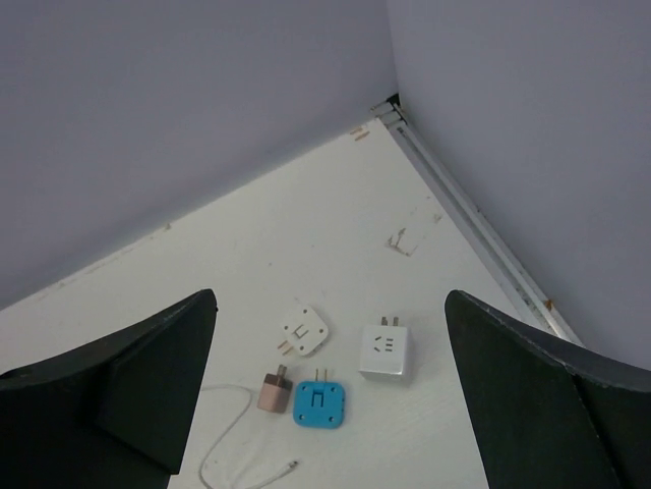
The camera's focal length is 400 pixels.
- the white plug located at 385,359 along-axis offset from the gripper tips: 12 centimetres
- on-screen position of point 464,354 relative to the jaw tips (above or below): below
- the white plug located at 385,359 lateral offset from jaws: 6 centimetres right
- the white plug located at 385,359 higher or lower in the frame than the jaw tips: lower
